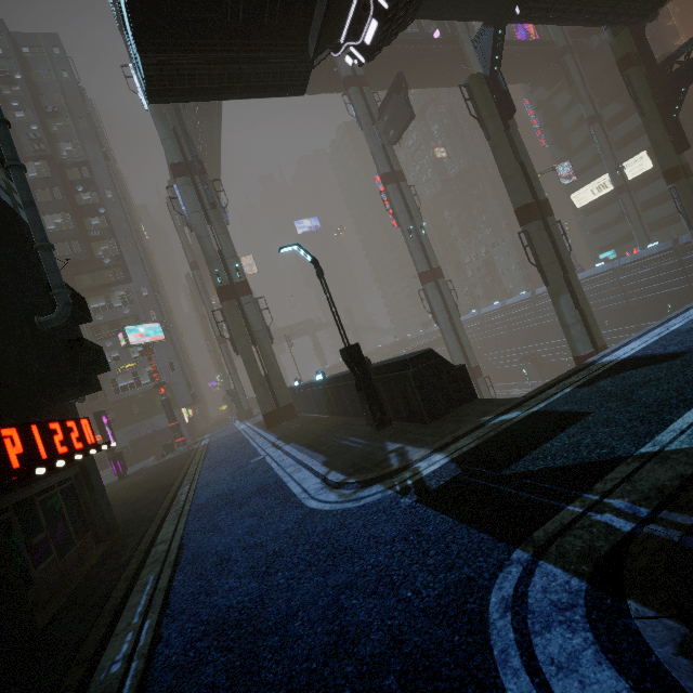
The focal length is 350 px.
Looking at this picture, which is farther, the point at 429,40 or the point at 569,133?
the point at 569,133

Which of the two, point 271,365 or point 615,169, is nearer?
point 271,365

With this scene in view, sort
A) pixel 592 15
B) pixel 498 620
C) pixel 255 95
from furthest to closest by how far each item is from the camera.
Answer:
pixel 592 15 → pixel 255 95 → pixel 498 620

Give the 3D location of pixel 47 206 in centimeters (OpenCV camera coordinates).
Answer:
(-3116, -1459, 3606)

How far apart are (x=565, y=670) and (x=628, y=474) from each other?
284 cm

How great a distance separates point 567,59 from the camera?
41.3 meters

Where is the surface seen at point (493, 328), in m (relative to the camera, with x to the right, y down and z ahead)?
(26.00, -3.17, 61.41)

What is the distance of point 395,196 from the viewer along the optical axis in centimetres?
2938

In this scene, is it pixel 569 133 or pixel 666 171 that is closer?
pixel 666 171

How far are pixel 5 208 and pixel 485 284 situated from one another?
83464 millimetres

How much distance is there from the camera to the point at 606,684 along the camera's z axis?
7.59 ft

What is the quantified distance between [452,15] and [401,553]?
79.4ft

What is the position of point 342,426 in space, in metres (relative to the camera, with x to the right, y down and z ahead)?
(-0.16, 3.36, 14.62)

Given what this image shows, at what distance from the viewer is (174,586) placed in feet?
19.8

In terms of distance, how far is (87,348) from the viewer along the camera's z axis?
7.38m

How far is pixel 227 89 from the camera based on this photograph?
12.8m

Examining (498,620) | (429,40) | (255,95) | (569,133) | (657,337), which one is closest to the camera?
(498,620)

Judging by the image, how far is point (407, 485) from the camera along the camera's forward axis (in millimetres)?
6504

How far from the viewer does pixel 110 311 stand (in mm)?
37844

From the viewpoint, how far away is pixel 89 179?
39.2 m

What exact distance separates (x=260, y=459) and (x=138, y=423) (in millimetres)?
29838

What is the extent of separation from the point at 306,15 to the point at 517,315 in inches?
2096

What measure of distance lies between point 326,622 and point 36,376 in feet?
19.5
